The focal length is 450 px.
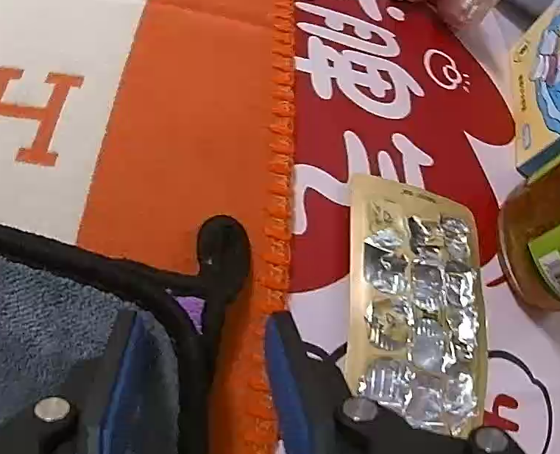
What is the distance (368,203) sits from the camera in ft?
0.628

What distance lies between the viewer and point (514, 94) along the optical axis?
10.86 inches

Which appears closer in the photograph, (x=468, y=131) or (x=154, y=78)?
(x=154, y=78)

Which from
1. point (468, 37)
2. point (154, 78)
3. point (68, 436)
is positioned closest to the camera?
point (68, 436)

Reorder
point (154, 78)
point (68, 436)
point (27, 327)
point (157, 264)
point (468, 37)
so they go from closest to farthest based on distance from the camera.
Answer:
point (68, 436)
point (27, 327)
point (157, 264)
point (154, 78)
point (468, 37)

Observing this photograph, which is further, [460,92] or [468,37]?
[468,37]

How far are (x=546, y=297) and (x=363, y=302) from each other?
10.4cm

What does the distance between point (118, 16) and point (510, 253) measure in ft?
0.736

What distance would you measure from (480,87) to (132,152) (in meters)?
0.227

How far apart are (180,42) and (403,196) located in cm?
12.4

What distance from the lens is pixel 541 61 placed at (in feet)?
0.821

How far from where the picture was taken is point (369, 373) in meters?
0.161

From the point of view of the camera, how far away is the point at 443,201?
0.680ft

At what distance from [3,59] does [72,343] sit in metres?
0.130

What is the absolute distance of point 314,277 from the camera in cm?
17.5

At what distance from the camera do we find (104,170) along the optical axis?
0.159 meters

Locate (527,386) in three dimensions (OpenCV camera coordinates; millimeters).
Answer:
(130, 81, 196)

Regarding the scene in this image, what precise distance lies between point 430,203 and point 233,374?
0.119 m

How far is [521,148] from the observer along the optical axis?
0.249m

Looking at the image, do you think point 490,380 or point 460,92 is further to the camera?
point 460,92

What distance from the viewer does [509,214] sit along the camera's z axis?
0.691 feet

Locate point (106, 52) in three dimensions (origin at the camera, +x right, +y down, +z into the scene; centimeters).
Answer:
(-7.5, -7.8, 17.9)

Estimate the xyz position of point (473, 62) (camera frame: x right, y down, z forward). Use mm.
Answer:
(138, -110, 277)
